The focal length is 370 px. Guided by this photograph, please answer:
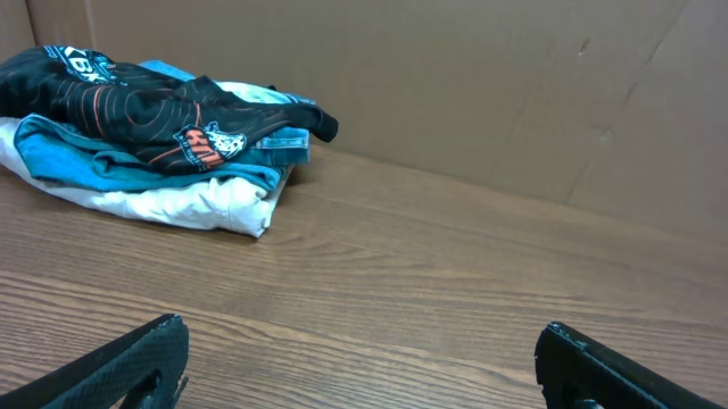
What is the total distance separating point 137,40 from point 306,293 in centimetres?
49.7

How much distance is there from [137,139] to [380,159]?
1.219ft

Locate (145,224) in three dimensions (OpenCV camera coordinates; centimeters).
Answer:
(-21.4, 1.9, 35.8)

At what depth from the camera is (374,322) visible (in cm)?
32.0

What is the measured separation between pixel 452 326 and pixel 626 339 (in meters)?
0.196

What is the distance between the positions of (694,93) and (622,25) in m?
0.162

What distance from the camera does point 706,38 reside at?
50.3cm

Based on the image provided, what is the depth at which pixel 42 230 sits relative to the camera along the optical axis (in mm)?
323

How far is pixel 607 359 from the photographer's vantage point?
7.1 centimetres

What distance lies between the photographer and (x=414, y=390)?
272mm

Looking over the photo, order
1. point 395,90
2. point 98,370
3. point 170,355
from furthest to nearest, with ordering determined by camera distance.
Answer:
point 395,90
point 170,355
point 98,370

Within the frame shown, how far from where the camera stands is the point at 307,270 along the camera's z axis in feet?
1.168

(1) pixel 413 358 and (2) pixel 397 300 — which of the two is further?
(2) pixel 397 300

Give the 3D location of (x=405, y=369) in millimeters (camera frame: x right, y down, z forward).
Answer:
(31, 128, 286)

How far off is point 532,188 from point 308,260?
44.4 centimetres

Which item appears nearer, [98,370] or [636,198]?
[98,370]

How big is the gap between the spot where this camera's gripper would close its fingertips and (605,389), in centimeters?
5.3

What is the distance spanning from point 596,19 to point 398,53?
0.272 m

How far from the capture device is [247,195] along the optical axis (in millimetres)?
354

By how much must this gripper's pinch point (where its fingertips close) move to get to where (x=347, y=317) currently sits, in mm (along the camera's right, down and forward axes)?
(-14, 63, 222)

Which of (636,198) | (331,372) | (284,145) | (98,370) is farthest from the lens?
(636,198)

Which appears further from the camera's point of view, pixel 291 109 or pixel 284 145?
pixel 291 109

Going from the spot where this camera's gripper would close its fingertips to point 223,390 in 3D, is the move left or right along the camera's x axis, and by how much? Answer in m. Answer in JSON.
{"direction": "left", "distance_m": 0.092}

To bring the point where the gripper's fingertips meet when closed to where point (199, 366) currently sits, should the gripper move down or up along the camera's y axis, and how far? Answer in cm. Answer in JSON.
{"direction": "down", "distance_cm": 7.6}

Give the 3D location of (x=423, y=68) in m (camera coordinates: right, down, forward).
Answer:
(0.087, -0.203, 0.547)

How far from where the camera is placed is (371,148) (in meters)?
0.618

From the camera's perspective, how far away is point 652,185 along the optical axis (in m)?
0.619
